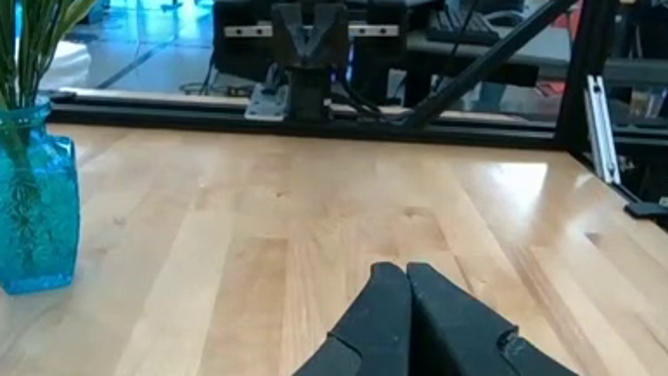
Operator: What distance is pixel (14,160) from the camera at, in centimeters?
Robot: 35.3 cm
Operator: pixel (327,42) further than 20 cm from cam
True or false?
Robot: true
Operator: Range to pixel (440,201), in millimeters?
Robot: 581 mm
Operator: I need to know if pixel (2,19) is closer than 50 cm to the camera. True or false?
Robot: true
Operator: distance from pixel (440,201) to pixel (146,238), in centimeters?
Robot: 29.1 cm
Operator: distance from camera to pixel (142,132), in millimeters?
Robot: 712 mm
